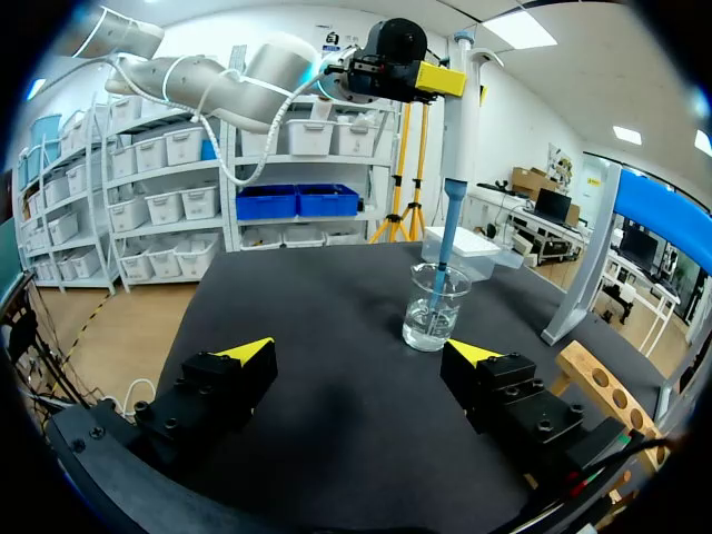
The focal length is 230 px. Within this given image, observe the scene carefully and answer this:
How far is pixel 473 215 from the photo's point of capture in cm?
255.7

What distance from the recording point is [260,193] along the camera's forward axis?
1.797 metres

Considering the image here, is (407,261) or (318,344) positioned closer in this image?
(318,344)

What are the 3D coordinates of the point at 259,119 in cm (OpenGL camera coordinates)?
(-15.5, 21.5, -28.9)

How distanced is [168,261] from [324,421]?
1847 millimetres

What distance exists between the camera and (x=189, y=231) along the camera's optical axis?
5.342ft

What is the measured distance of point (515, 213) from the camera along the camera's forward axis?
5.544 ft

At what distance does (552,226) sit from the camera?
4.360 ft

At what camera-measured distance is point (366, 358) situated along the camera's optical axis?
0.231m

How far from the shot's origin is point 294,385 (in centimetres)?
19.0

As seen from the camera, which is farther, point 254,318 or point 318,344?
point 254,318

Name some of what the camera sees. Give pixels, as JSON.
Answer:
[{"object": "beaker", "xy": [433, 308]}]

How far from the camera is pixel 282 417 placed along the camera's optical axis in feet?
0.513

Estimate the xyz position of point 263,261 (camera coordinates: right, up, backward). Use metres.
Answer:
(-0.185, -0.004, -0.418)

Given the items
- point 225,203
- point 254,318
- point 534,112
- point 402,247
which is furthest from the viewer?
point 534,112

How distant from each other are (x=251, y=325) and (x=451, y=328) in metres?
0.233

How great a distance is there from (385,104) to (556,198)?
1622mm

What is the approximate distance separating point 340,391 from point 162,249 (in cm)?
196.8
